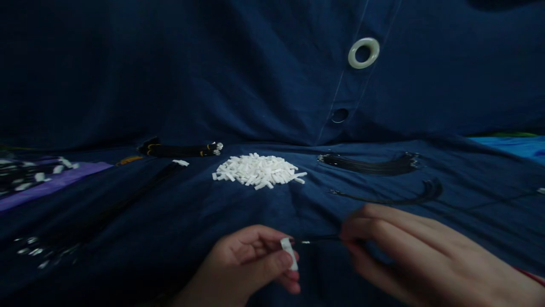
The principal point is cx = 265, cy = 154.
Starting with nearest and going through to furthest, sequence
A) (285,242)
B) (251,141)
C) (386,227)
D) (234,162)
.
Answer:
(386,227) → (285,242) → (234,162) → (251,141)

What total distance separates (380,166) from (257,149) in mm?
367

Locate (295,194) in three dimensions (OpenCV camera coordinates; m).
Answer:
(0.063, 0.111, 0.285)

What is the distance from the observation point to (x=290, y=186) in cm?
31.0

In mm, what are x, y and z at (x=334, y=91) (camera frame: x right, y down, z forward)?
(180, -220, 352)

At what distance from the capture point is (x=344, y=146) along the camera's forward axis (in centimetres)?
47.4

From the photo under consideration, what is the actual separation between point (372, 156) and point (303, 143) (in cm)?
22.3

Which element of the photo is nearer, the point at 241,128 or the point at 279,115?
the point at 279,115

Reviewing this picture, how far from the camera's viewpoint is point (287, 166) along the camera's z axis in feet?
1.189

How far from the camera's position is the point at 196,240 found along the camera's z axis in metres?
0.199

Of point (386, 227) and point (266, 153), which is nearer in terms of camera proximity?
point (386, 227)

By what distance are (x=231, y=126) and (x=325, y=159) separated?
323 millimetres

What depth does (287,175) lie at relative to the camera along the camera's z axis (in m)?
0.326

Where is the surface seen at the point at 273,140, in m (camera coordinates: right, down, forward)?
(0.026, -0.065, 0.448)

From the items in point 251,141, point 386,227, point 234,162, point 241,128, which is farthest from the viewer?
point 251,141

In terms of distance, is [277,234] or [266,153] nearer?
[277,234]

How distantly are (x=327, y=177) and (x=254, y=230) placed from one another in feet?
0.822

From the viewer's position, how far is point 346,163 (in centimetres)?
39.6

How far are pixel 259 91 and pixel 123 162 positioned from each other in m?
0.460

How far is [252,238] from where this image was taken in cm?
14.8

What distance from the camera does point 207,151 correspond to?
1.451ft

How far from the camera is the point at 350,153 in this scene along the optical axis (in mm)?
440

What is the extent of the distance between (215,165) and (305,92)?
356mm
